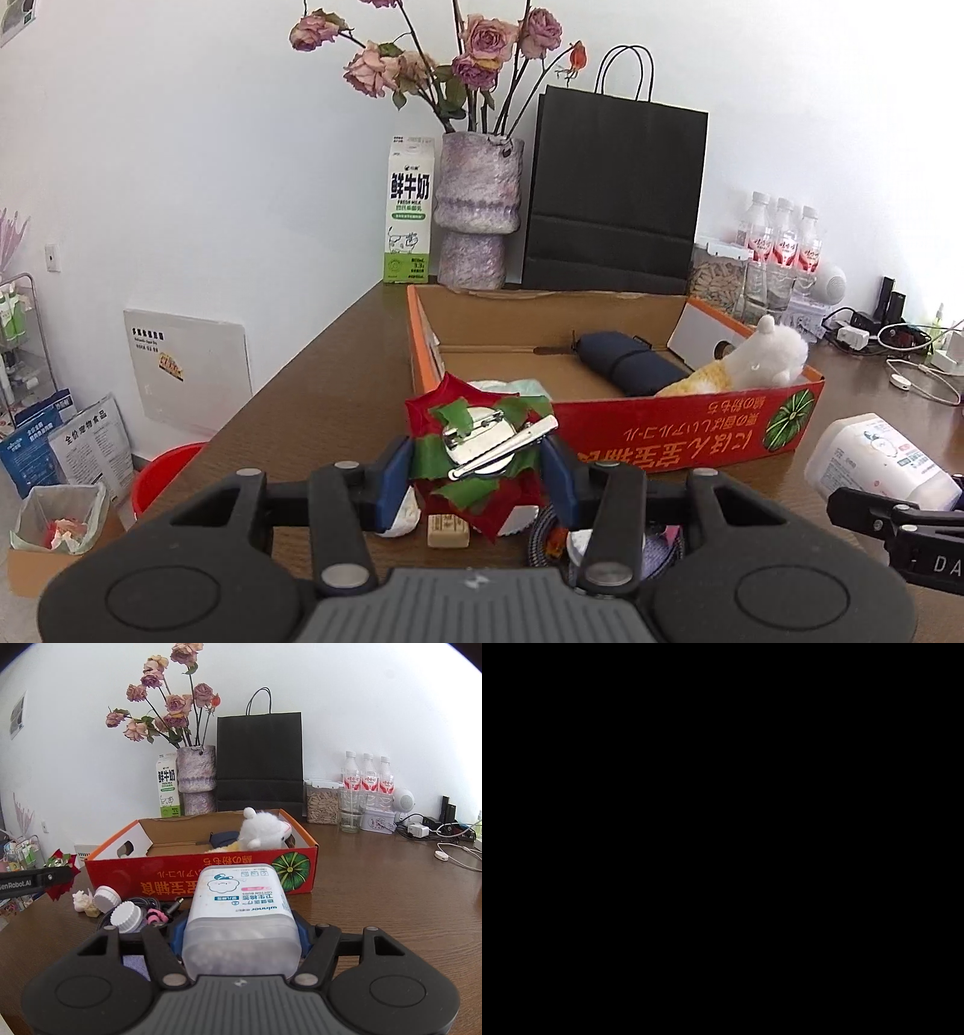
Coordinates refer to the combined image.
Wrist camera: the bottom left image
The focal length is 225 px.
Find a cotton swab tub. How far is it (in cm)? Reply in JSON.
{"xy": [241, 908], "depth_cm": 11.5}
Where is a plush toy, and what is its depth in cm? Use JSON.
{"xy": [265, 832], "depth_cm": 25.7}
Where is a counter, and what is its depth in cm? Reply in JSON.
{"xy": [392, 900], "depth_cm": 27.1}
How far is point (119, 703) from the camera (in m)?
0.68
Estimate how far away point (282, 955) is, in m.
0.10
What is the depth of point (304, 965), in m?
0.06
